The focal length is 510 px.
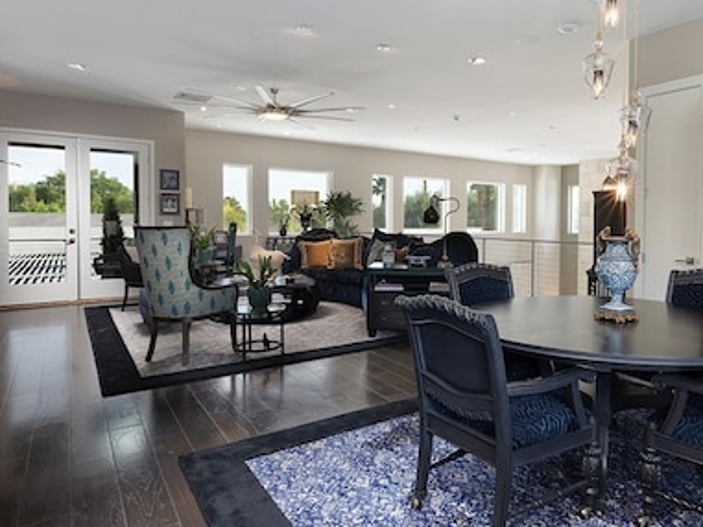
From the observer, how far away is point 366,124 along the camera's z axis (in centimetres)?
821

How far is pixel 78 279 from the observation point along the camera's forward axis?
25.4ft

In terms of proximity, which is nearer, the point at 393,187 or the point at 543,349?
the point at 543,349

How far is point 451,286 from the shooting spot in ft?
8.90

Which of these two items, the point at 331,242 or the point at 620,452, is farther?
the point at 331,242

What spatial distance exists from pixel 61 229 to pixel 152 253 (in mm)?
4114

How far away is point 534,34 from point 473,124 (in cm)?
396

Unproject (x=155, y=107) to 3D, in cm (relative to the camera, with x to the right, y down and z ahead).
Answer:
(-266, -223, 777)

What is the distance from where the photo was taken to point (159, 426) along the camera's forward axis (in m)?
3.17

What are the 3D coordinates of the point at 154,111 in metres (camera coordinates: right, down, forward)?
(-2.71, -2.20, 7.86)

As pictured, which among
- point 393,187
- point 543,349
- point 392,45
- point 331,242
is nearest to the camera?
point 543,349

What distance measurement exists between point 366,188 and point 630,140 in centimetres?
893

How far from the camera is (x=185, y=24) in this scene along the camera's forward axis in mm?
4359

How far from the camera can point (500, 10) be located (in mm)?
3542

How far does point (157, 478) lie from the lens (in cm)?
257

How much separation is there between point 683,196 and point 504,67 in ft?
7.35

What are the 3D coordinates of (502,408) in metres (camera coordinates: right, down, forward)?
(0.51, 0.48, 1.64)

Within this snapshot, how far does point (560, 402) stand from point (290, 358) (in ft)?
9.02

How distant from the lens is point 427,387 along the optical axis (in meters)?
2.05

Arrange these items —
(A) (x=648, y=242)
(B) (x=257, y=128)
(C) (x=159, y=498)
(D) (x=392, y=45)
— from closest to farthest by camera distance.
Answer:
1. (C) (x=159, y=498)
2. (A) (x=648, y=242)
3. (D) (x=392, y=45)
4. (B) (x=257, y=128)

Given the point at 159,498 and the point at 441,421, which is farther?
the point at 159,498

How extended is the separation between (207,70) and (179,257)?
2.49 m

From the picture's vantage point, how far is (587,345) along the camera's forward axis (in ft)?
5.64
